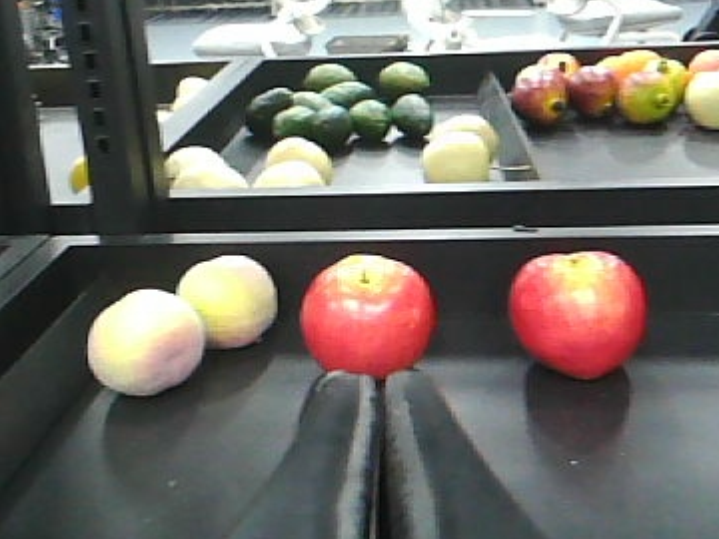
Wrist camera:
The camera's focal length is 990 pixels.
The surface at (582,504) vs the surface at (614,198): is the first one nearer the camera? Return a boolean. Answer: True
